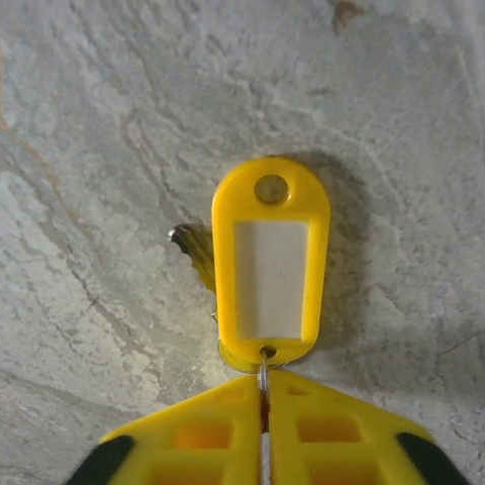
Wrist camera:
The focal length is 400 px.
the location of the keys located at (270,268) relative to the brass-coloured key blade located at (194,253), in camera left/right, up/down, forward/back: 1.5 centimetres to the right, 0.3 centimetres down and 0.1 centimetres forward
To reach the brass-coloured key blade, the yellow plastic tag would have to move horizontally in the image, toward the left.
